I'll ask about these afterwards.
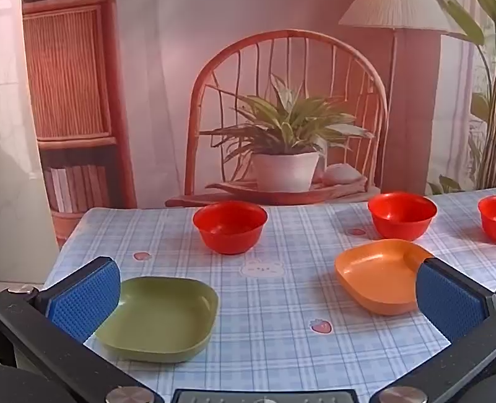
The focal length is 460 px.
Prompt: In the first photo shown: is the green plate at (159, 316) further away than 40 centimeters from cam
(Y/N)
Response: Y

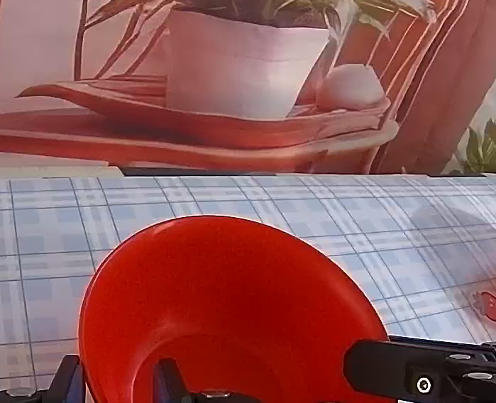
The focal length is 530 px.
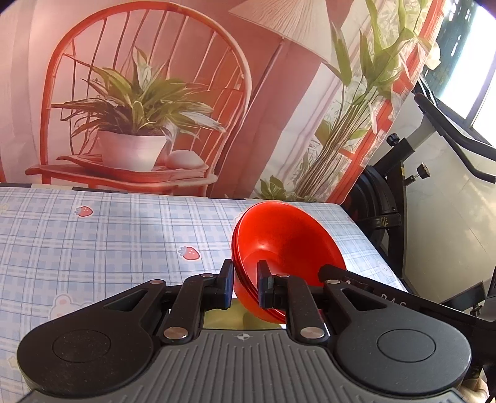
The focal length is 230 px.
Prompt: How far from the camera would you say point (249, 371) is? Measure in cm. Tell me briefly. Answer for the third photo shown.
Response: Estimated at 4.5 centimeters.

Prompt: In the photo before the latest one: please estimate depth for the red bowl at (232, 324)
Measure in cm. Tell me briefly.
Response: 20.2 centimeters.

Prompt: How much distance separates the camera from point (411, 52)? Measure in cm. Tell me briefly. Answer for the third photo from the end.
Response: 81.9 centimeters, roughly.

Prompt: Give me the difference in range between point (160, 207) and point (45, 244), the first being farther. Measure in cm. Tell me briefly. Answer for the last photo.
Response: 13.8 centimeters, approximately.

